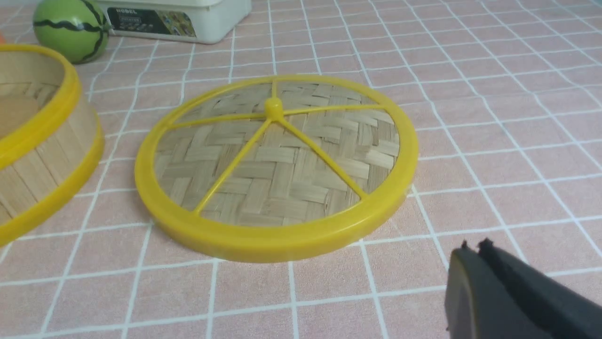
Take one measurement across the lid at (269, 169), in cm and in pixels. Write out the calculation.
True span: about 21.4 cm
Edges: (137, 188), (418, 149)
Apparent span = sqrt((418 - 137)^2 + (188 - 149)^2) = 284 px
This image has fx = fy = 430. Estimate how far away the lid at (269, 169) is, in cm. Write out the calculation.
Distance from the camera = focal length * true span / apparent span = 430 * 21.4 / 284 = 32.4 cm
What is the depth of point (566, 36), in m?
0.492
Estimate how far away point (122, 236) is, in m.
0.313
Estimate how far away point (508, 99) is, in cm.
40.7
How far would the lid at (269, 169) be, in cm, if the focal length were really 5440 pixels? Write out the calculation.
Distance from the camera = focal length * true span / apparent span = 5440 * 21.4 / 284 = 409.9 cm
